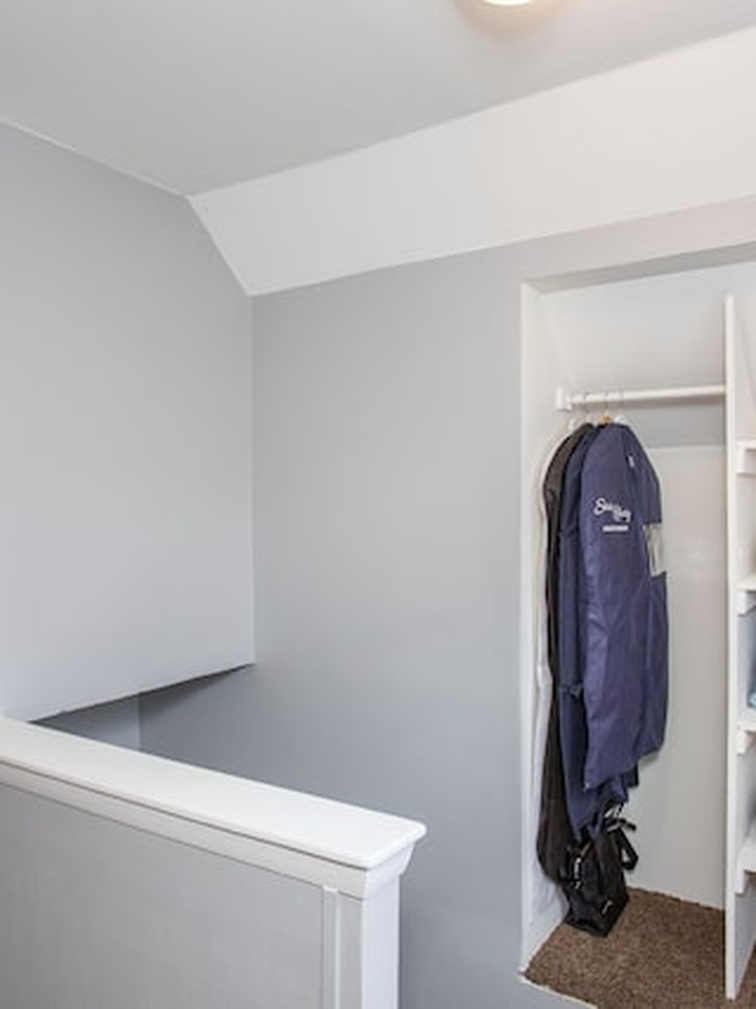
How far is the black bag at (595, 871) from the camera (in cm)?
220.3
